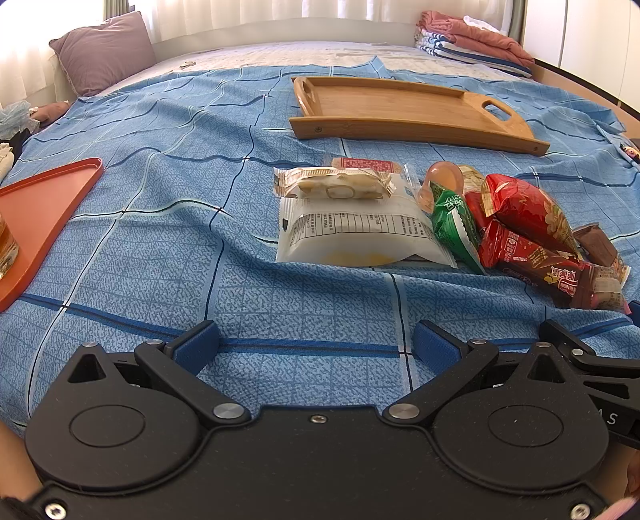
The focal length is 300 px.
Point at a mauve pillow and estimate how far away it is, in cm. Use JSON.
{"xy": [103, 44], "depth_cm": 83.9}
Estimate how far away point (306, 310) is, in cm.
15.4
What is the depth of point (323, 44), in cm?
121.1
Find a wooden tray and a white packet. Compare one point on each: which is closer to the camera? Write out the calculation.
Wooden tray: at (339, 107), depth ≈ 39.1 cm
White packet: at (350, 232), depth ≈ 16.8 cm
Comparison: 16.8 < 39.1
Closer: white packet
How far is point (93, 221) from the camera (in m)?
0.210
